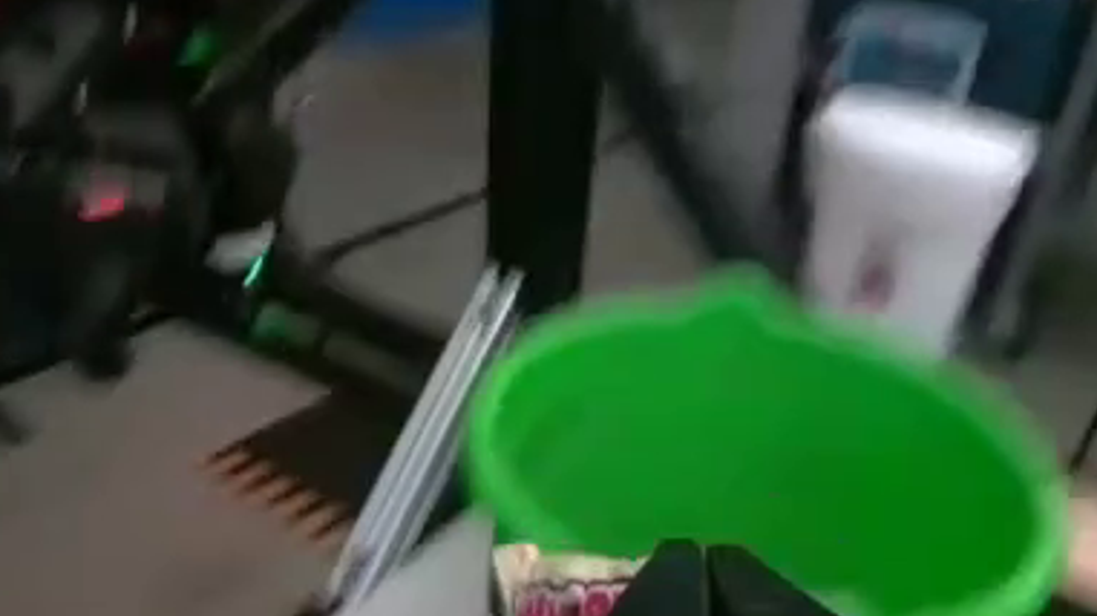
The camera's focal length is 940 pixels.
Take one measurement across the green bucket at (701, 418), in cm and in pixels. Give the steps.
True size ~ 15.3 cm
Edges: (497, 366), (1063, 545)
Size in pixels = sqrt((1063 - 497)**2 + (545 - 366)**2) = 594 px
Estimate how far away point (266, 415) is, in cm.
188.8
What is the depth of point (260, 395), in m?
1.946
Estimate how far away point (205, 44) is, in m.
0.469
